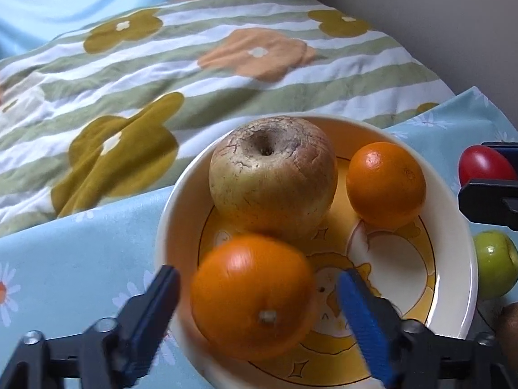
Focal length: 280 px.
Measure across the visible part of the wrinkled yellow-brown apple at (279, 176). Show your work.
Real span ≈ 6.6 cm
Endpoints: (210, 160), (335, 189)
Apparent span = √((335 - 210)² + (189 - 160)²) = 128 px
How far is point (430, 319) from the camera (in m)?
0.142
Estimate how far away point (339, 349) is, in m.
0.138
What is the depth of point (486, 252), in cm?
13.7
